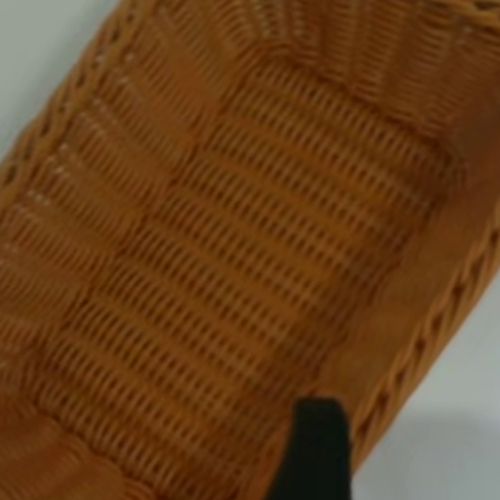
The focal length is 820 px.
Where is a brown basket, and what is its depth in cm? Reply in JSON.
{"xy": [235, 266], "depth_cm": 46.6}
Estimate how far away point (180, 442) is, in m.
0.46
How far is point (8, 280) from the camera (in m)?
0.42
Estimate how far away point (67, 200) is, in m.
0.42
